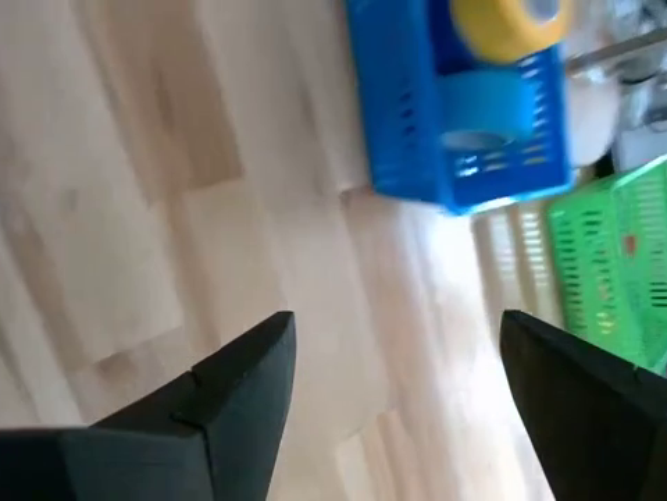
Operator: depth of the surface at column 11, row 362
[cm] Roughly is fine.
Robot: 15 cm
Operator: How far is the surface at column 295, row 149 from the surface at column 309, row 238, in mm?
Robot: 42 mm
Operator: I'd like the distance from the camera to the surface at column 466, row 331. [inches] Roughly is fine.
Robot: 11 in
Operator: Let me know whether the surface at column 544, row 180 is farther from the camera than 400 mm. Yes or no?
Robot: no
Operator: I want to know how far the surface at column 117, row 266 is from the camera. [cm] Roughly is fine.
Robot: 17 cm
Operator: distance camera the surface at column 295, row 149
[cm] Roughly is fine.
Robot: 21 cm
